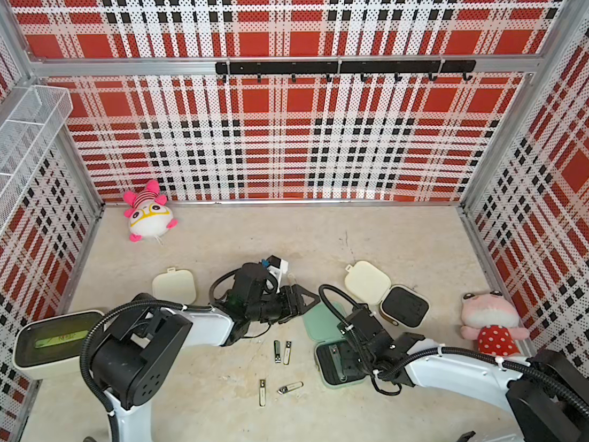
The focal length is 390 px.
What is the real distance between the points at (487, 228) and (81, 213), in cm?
123.7
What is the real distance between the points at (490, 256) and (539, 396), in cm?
81.0
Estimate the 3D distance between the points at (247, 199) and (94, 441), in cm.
81.6
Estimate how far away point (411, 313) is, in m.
0.977
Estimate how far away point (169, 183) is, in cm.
123.8
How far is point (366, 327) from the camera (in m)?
0.709
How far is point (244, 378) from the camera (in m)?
0.889
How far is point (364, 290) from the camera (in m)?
1.020
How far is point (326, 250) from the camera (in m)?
1.118
